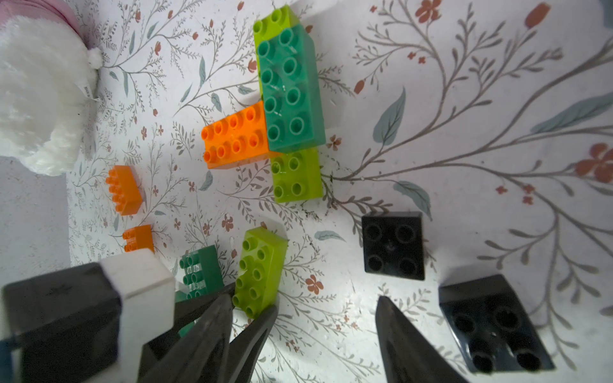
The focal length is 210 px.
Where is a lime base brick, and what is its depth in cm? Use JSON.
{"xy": [297, 175], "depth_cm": 14.9}
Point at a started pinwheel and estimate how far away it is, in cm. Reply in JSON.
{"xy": [285, 132], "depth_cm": 13.0}
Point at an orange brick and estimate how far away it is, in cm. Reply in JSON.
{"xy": [235, 139], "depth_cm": 15.3}
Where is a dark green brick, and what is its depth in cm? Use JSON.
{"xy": [288, 89], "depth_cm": 12.7}
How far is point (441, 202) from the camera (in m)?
0.123
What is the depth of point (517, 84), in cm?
10.5
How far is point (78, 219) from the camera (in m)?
0.471
